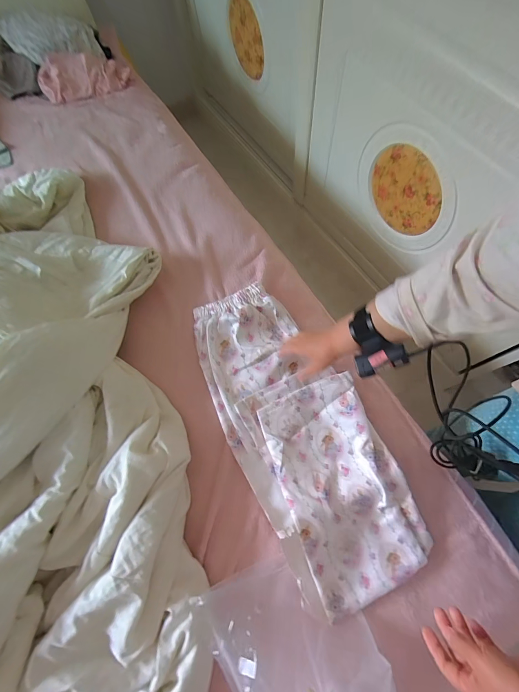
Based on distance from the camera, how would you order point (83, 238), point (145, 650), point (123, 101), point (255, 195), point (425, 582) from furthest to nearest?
point (255, 195)
point (123, 101)
point (83, 238)
point (425, 582)
point (145, 650)

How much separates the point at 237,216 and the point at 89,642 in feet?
2.772

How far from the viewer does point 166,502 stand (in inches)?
19.65

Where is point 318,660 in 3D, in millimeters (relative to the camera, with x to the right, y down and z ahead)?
(86, 462, 446)

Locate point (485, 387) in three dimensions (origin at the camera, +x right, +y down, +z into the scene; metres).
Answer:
(0.699, 0.127, 0.938)

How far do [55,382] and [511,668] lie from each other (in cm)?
68.5

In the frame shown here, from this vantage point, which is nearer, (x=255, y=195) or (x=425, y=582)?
(x=425, y=582)

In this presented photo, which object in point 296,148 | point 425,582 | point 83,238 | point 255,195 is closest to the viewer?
point 425,582

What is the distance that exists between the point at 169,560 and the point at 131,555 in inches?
2.33

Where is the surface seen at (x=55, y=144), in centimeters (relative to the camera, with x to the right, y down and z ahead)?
(-59.0, -58.2, 87.8)

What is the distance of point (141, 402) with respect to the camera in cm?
57.2

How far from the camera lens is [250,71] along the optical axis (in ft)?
3.849

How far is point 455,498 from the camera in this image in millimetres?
552

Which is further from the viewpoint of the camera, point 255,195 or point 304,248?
point 255,195

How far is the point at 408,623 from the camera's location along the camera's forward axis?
485 mm

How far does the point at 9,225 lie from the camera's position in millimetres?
717

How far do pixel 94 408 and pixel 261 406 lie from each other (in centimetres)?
30.5

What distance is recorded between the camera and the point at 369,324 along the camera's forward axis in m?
0.434

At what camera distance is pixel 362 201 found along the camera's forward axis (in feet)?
3.373

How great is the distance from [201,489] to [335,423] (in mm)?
280

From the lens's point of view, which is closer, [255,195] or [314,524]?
[314,524]

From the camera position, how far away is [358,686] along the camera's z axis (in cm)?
42.6

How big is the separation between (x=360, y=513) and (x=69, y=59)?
1450 mm
